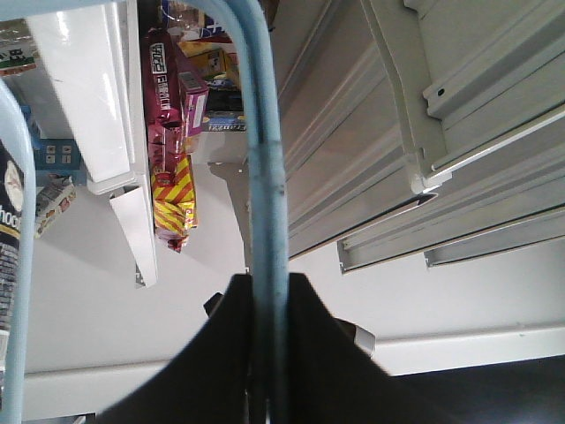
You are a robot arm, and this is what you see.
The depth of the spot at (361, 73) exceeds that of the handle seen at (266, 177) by 419 mm.
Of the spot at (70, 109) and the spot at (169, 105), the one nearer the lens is the spot at (70, 109).
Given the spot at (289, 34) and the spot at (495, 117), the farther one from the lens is the spot at (289, 34).
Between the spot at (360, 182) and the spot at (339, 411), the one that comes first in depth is the spot at (339, 411).
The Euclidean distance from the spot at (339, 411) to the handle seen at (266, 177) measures 53 mm.
